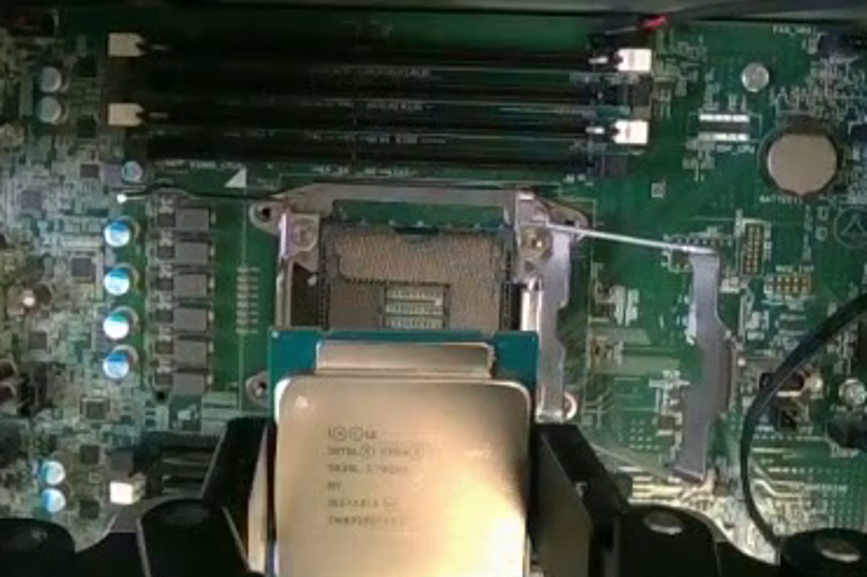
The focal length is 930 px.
The span of the coin battery from edge to edge is 23 millimetres.
The straight-line distance between the open socket at x=408, y=270 and the cpu at x=392, y=491 is 141 millimetres.
The distance between the lens and the green motherboard is 293 millimetres.
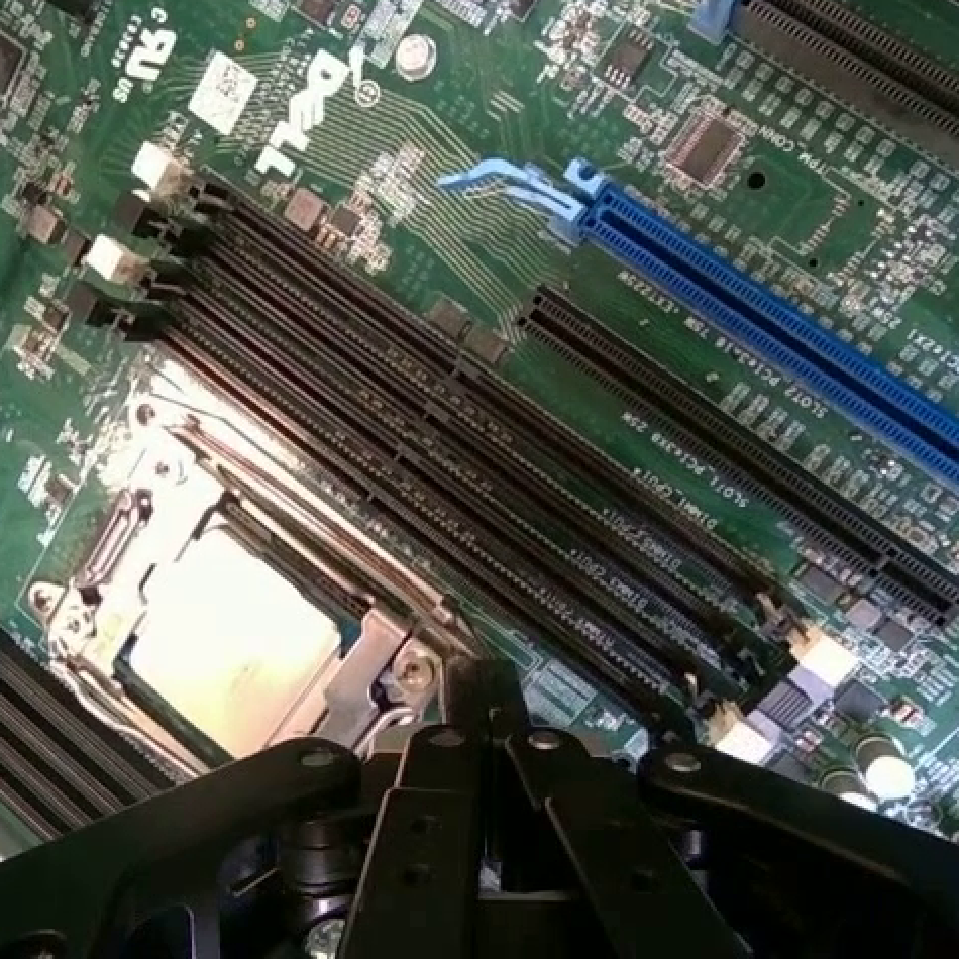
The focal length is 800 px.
The span of the cpu from edge to edge is 40 millimetres.
The straight-line distance between the green motherboard at x=431, y=112 and the cpu at x=227, y=641 is 116 millimetres.
The distance between the lens and the green motherboard is 151 millimetres.
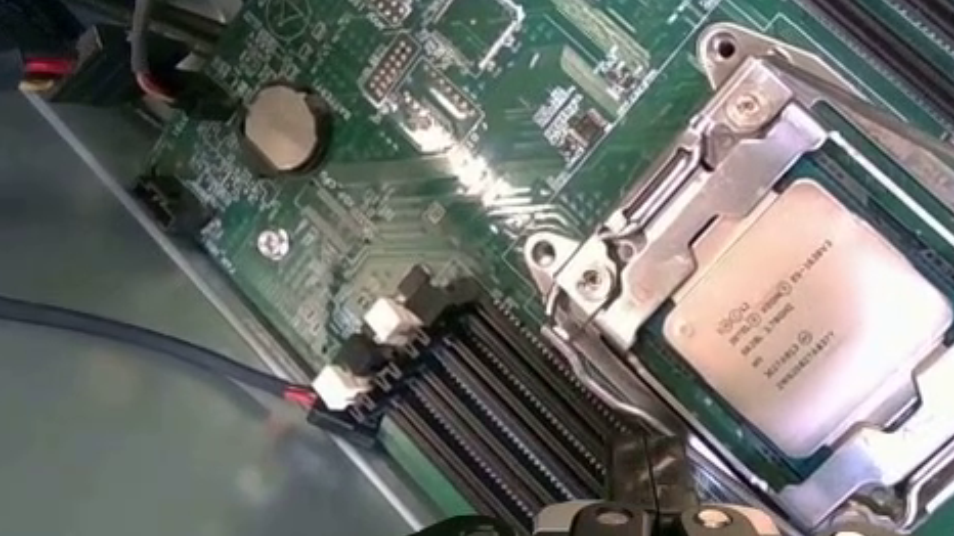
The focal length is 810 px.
The straight-line distance between the glossy green motherboard at x=523, y=13 and the cpu at x=807, y=346 is 90 millimetres.
The distance between the lens and the glossy green motherboard is 170 millimetres.
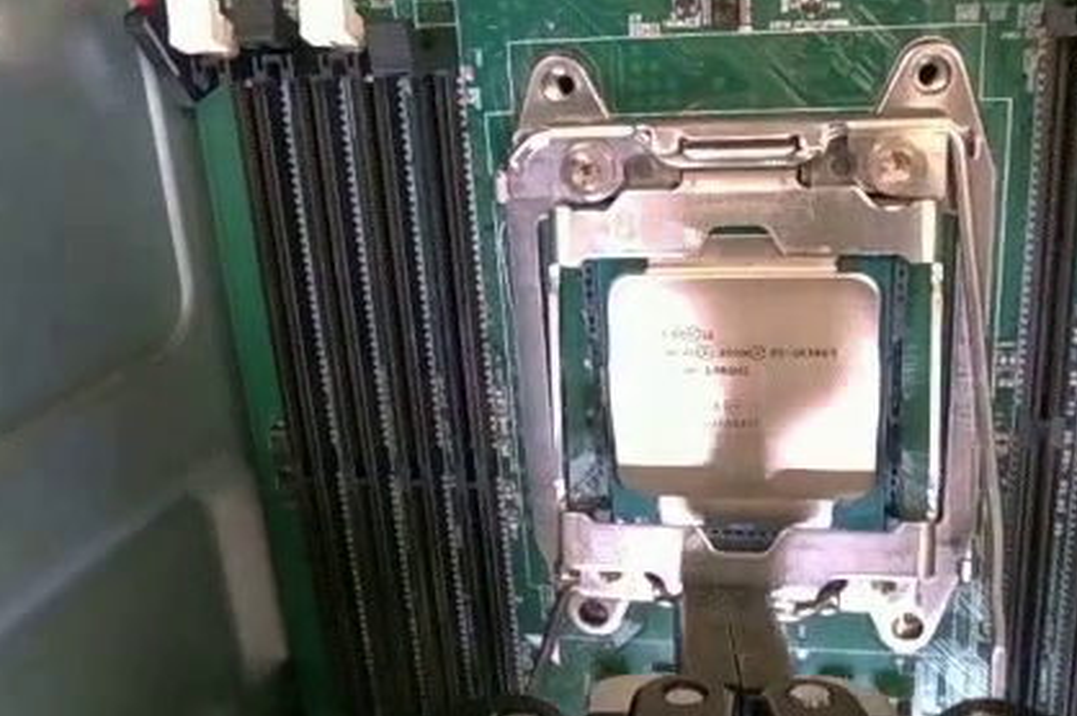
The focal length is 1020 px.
The distance between the lens and the cpu is 160 millimetres.
